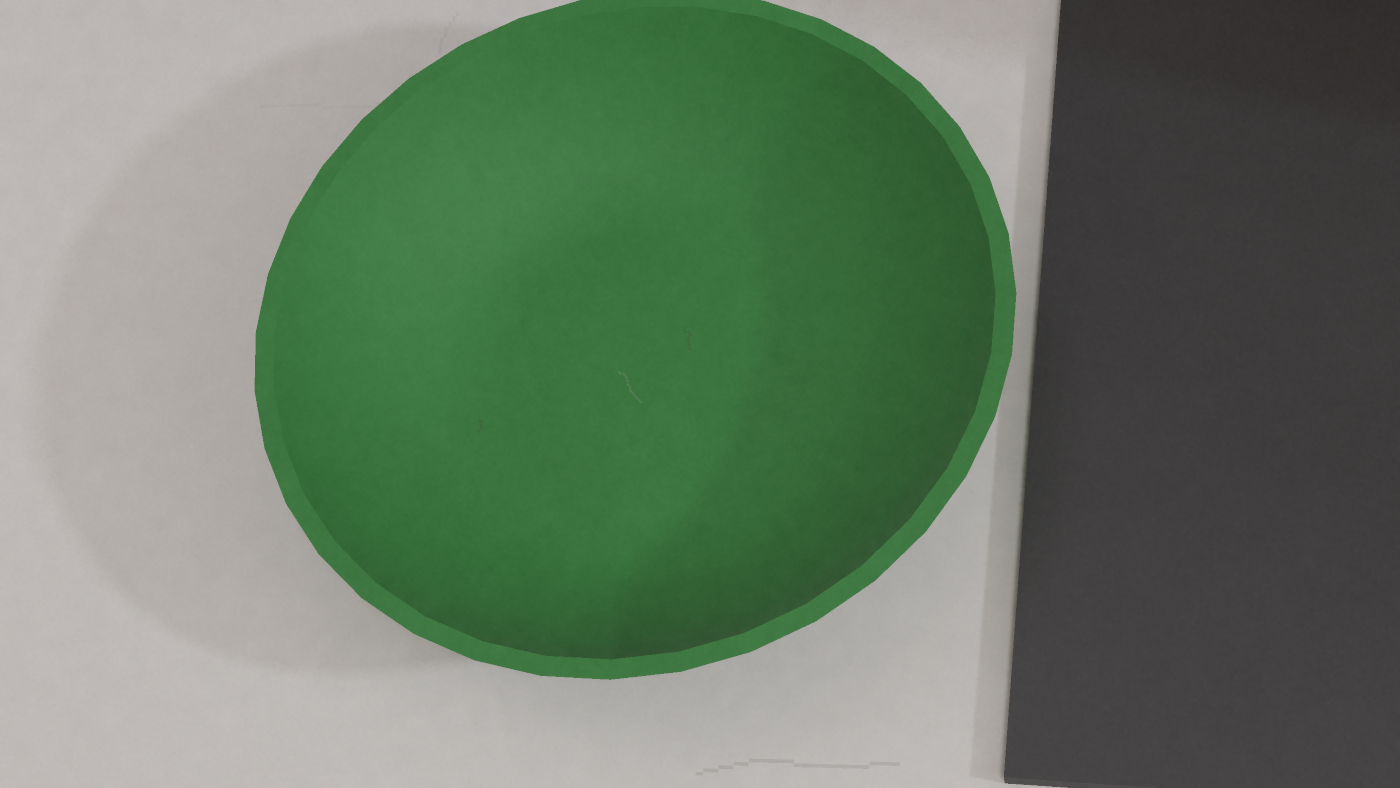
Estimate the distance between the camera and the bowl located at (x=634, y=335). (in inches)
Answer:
Estimated at 15.9 inches.
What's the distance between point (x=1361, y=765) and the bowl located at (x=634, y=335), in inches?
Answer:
Roughly 5.0 inches in a straight line.
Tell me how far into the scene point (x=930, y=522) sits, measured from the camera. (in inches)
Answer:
Estimated at 14.1 inches.
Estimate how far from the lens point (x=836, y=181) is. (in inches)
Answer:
Roughly 15.9 inches from the viewpoint.
